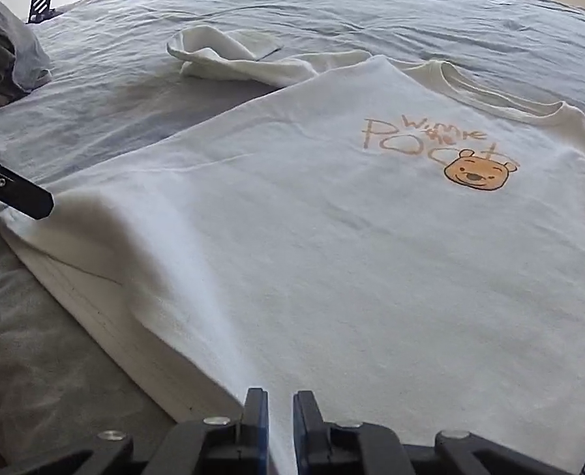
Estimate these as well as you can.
Of the cream long-sleeved printed sweatshirt at (334,255) and the surface at (216,147), which has the smaller depth? cream long-sleeved printed sweatshirt at (334,255)
Distance from camera: which is greater, the surface at (501,365) or the surface at (164,73)? surface at (164,73)
quick q: the surface at (574,456) under 9 centimetres from the cam? (yes/no) no
Say the depth of the surface at (445,70). Answer in cm. No need to be exact. Digits only. 52
What's the z-distance of the surface at (551,322) from the camera? Answer in cm. No need to be exact. Digits only. 22
For the log: distance between the cream long-sleeved printed sweatshirt at (334,255) and the surface at (486,96)? Answer in cm. No need to be exact. Digits only. 34
Distance of the surface at (486,96) from the lens? Answer in cm. No need to be exact. Digits only. 49
